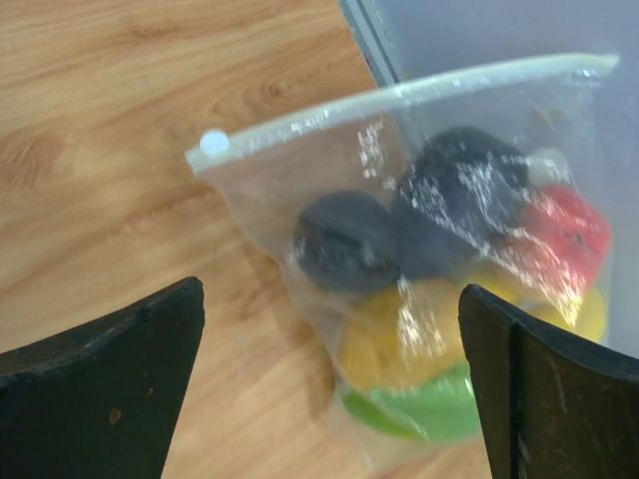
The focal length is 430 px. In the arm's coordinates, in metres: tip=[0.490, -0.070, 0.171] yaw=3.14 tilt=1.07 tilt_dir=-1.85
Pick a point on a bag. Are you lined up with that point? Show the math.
Bag: pixel (411, 192)
Spot straight below the gripper: (240, 292)
Offset right in the image ≈ 0.094 m
Offset up in the image ≈ 0.063 m
Image right, in the arm's axes = (cos(yaw), sin(yaw)) = (cos(3.14), sin(3.14)) = (-1.000, 0.002)
Image up, in the arm's axes = (-sin(yaw), cos(yaw)) = (-0.002, -1.000)
Move = offset right × image right + offset up × image up = 0.094 × (-1.000, 0.002) + 0.063 × (-0.002, -1.000) = (-0.094, -0.063) m
Target = tip + move = (0.490, -0.070) + (-0.094, -0.063) = (0.396, -0.133) m
Length of the move = √((-0.094)² + (-0.063)²) = 0.113 m
Lined up (within 0.02 m)? 0.113 ≥ 0.02, so no
